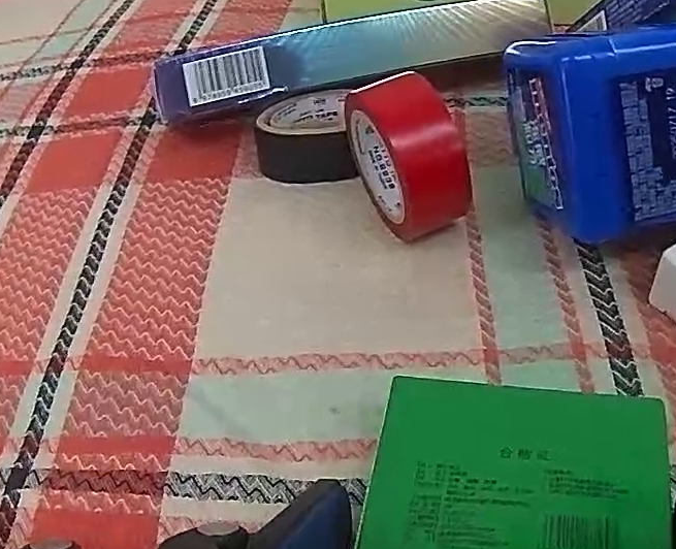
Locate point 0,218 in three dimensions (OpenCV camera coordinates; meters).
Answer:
(-0.123, -0.021, 0.258)

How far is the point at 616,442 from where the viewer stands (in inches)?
5.45

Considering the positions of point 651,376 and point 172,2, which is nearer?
point 651,376

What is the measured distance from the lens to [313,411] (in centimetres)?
18.6

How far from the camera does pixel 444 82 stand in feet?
0.948

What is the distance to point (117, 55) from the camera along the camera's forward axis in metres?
0.334

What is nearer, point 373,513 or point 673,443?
point 373,513

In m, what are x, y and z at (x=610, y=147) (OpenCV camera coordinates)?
(0.067, -0.033, 0.181)

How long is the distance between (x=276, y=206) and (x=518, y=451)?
0.130 metres

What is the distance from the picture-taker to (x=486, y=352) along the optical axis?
193 millimetres

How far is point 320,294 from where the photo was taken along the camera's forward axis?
214 mm

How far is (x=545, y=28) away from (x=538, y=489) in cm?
19.3

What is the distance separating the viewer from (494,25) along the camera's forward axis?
0.265m

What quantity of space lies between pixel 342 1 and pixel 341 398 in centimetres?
19.3

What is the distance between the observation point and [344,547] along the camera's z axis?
0.450 ft

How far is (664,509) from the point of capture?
126 mm

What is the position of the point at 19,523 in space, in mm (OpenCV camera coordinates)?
(-79, 57, 167)

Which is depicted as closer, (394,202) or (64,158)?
(394,202)

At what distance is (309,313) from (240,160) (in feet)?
0.262

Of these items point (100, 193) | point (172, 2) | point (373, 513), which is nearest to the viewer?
point (373, 513)

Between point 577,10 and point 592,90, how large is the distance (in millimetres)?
161

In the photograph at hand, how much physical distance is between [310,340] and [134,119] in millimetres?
141

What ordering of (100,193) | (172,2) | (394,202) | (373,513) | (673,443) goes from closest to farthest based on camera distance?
(373,513), (673,443), (394,202), (100,193), (172,2)
